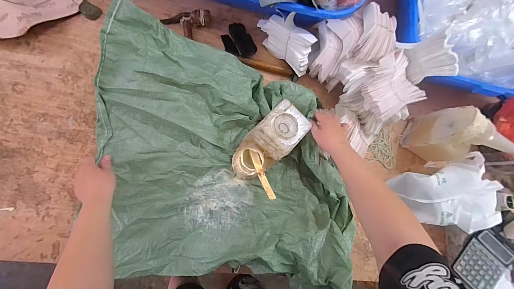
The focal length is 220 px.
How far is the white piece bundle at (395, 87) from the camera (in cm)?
58.1
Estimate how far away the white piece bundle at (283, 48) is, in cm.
65.1
